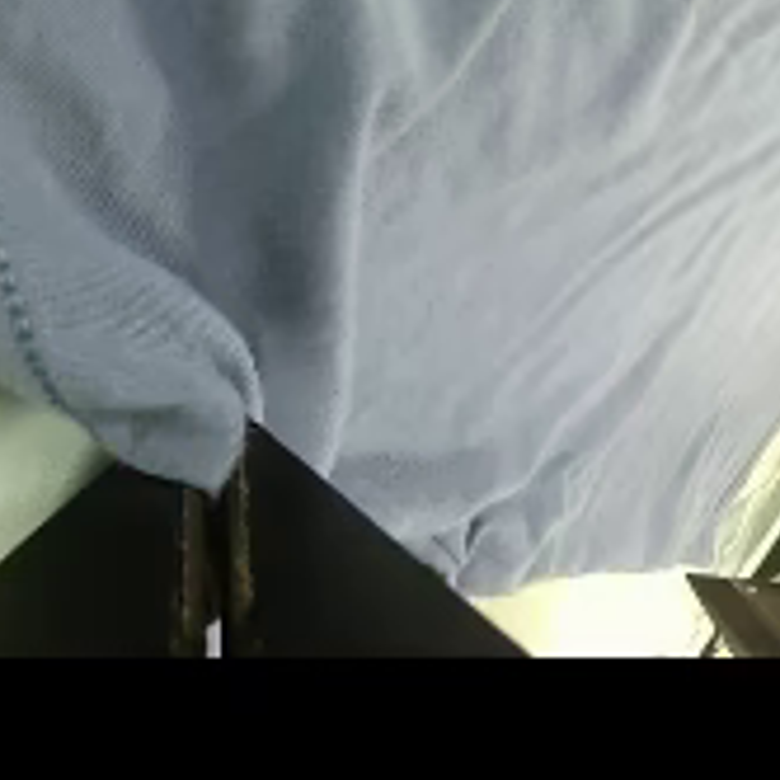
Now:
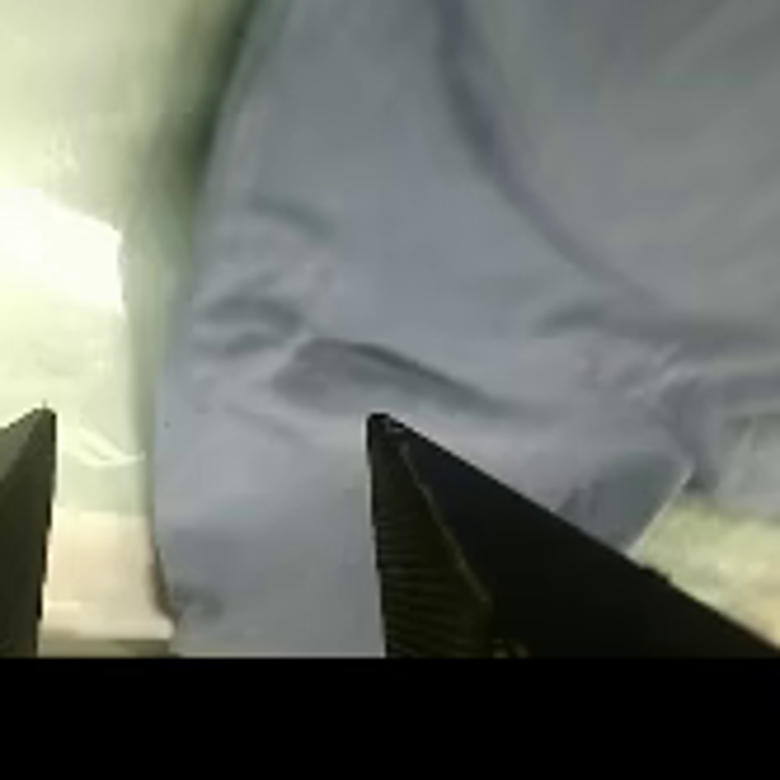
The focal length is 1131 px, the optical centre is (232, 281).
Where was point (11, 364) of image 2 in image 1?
out of view
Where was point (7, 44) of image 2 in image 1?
out of view
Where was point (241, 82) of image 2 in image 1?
out of view
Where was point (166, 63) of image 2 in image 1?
out of view
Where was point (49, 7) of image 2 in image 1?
out of view
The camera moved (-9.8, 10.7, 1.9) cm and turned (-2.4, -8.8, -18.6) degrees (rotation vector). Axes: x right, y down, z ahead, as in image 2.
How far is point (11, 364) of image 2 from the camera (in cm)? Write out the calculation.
Match in image 1: out of view, so can't triangulate
Estimated depth ≈ 21.3 cm
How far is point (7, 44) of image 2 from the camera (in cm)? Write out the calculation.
Match in image 1: out of view, so can't triangulate
Estimated depth ≈ 16.4 cm
